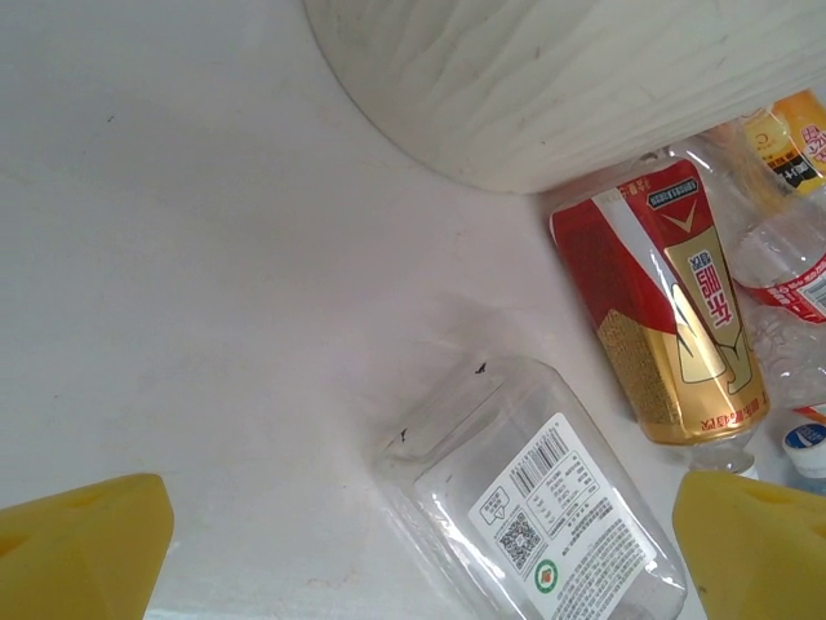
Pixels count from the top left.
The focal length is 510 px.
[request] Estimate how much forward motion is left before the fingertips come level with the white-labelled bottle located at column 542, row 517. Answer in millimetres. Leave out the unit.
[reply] 81
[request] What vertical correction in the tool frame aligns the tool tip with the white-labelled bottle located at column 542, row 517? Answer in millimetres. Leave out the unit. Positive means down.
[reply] 95
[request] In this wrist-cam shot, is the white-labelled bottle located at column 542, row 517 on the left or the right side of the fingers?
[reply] right
